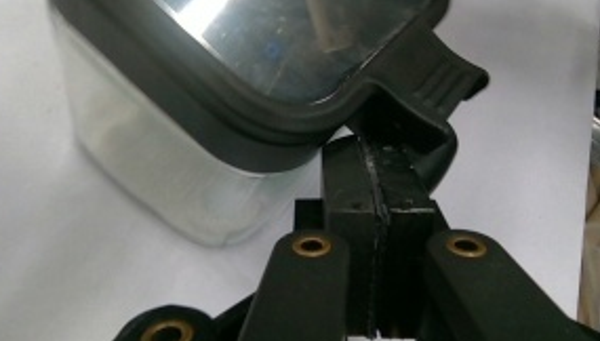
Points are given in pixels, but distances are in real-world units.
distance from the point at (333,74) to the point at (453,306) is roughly 5.6 cm
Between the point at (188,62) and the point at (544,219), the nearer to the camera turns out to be the point at (188,62).
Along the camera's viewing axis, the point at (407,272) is 8.3 cm out.
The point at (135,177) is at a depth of 15.0 cm.
